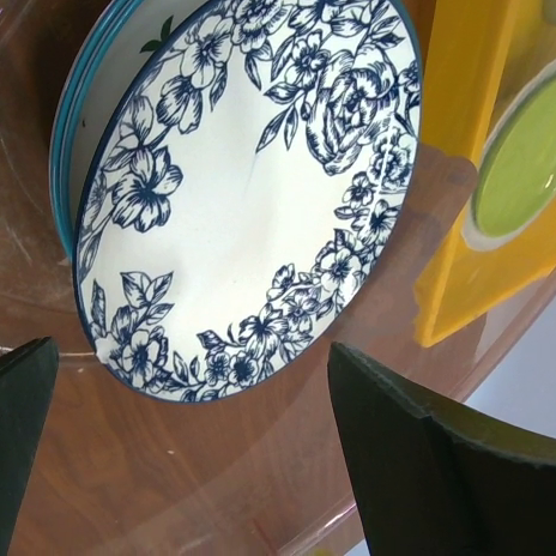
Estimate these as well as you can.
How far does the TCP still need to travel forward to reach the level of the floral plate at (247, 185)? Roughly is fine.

about 10 centimetres

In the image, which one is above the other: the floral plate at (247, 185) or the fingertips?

the floral plate at (247, 185)

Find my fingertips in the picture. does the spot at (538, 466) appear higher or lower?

lower

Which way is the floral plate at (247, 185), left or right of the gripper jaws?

right

